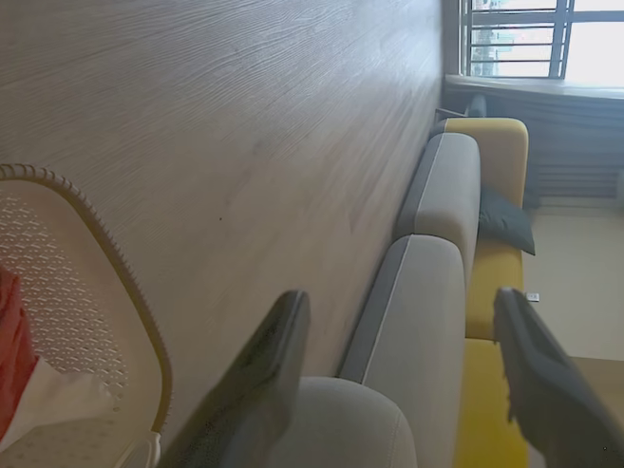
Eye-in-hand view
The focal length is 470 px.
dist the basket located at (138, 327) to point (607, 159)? 161.0 inches.
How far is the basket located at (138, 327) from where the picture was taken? 19.4 inches.
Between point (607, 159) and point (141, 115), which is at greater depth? Point (607, 159).
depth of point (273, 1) 39.2 inches.
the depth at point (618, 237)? 128.4 inches.
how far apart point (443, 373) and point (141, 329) 42.6 inches.
